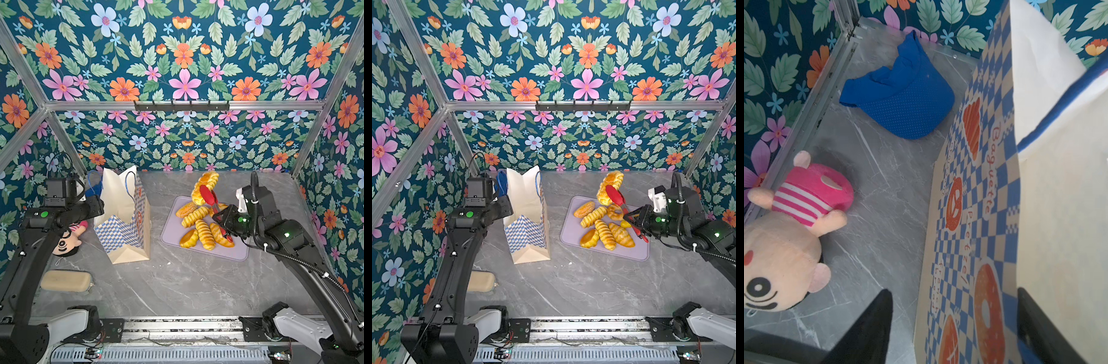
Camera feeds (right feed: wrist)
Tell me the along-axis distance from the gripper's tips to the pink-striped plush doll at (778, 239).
0.122 metres
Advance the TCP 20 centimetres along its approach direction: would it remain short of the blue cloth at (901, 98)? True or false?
true
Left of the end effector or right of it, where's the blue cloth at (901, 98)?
left
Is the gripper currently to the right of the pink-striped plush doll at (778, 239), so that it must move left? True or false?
true
